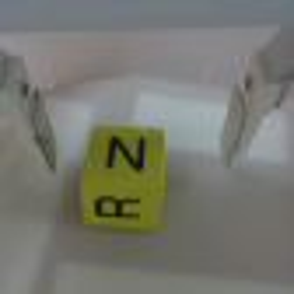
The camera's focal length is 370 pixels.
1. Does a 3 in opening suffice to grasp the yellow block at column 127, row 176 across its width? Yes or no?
yes
